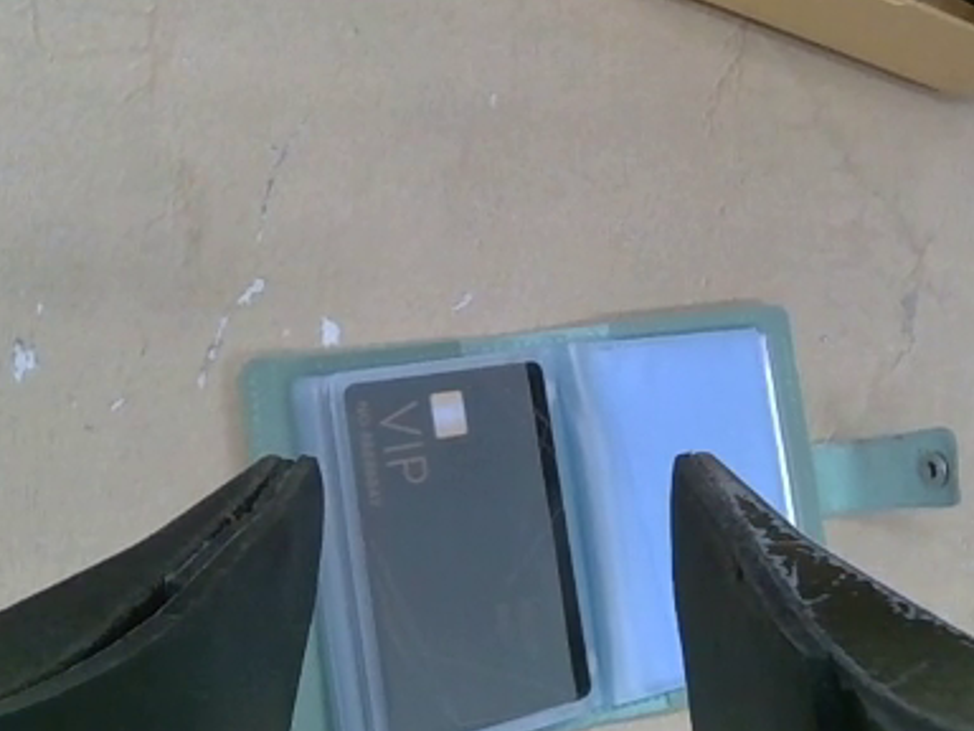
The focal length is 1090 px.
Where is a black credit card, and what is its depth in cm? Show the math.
Location: (467, 577)
Endpoints: (439, 374), (489, 724)
Size in the image = √((489 − 439)² + (724 − 374)²) = 354 px
Real size ≈ 8.4 cm
Distance from the camera = focal length × real size / size in the image = 1090 × 8.4 / 354 = 25.9 cm
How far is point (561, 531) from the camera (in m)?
0.276
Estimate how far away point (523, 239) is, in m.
0.303
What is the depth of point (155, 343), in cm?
26.0
